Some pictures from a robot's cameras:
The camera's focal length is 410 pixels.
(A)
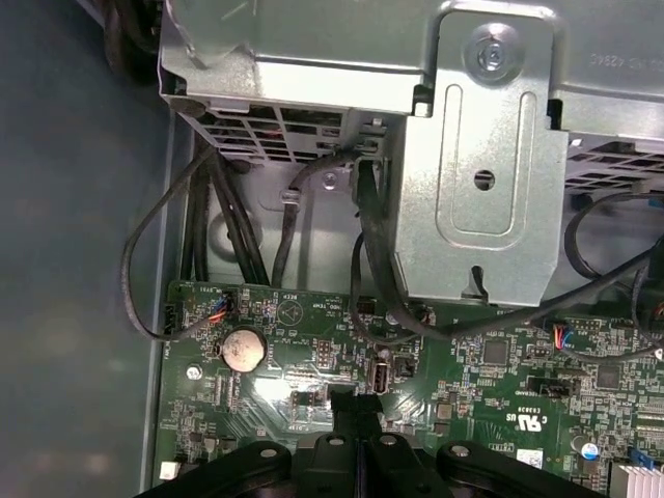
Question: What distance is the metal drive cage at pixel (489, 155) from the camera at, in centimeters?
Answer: about 11.9 centimeters

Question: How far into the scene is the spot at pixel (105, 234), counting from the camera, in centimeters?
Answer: about 14.4 centimeters

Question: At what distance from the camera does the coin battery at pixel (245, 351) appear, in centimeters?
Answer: about 19.5 centimeters

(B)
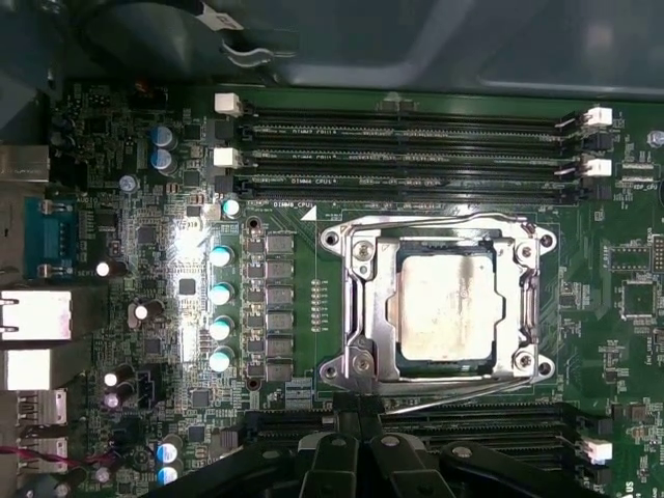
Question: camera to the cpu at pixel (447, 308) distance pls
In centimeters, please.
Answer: about 16.9 centimeters

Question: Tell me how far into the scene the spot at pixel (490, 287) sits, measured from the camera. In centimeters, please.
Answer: about 17.2 centimeters

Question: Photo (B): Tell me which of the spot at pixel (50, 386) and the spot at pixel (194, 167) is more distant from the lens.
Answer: the spot at pixel (194, 167)

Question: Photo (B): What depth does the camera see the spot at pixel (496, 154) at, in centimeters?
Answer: about 17.6 centimeters

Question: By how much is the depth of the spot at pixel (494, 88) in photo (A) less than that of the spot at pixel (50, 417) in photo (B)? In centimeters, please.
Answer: 3.0 centimeters

